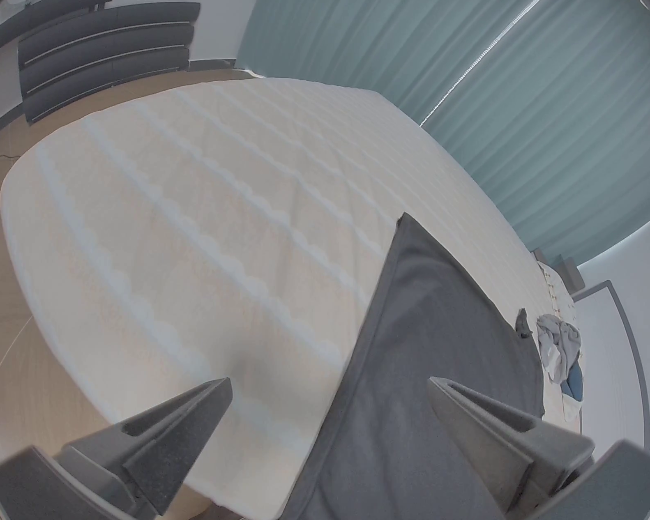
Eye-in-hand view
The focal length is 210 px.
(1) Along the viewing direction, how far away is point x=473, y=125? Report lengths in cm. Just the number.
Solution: 109.5
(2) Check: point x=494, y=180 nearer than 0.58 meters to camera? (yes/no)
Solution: No.
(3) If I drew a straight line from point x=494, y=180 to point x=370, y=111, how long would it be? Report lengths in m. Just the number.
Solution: 1.145
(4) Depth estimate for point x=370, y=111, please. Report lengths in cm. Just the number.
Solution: 69.6
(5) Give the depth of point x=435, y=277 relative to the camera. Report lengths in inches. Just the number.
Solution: 12.1
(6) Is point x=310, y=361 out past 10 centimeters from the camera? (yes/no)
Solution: Yes.
